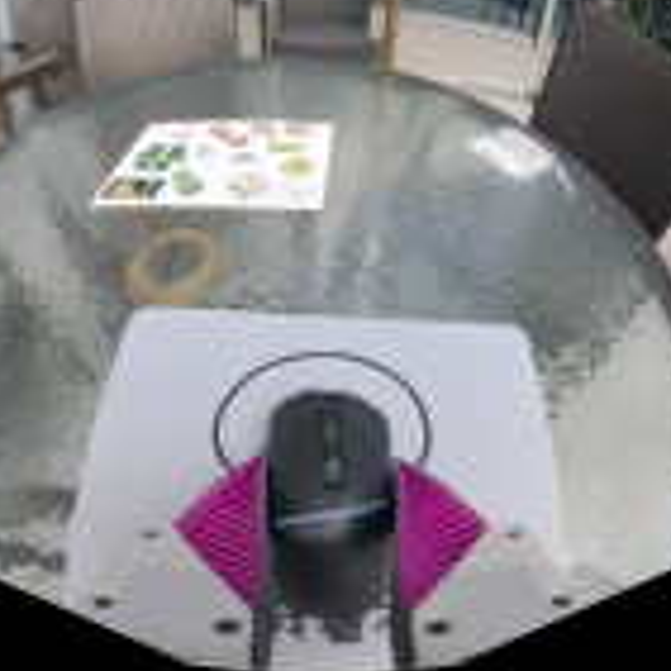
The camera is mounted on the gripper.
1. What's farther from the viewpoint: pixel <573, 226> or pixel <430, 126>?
Pixel <430, 126>
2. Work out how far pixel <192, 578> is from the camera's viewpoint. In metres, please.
0.082 metres
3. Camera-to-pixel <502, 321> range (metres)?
0.273 metres
